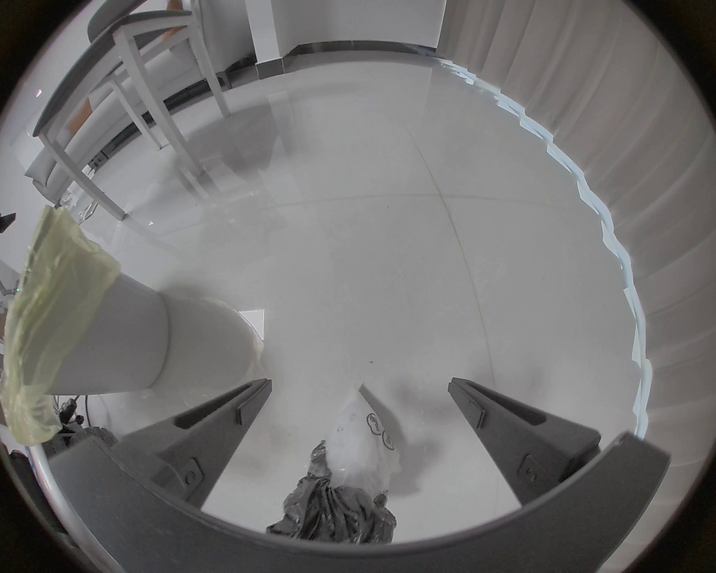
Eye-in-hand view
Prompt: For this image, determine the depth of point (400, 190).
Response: 31.8 centimeters

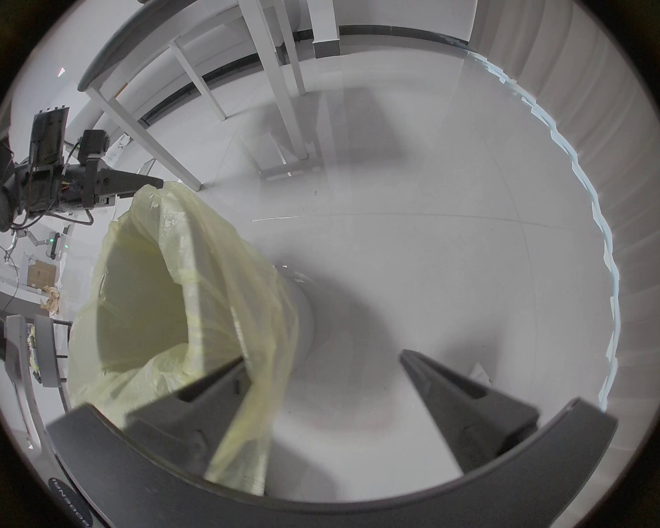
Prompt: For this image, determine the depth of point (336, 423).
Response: 25.3 centimeters

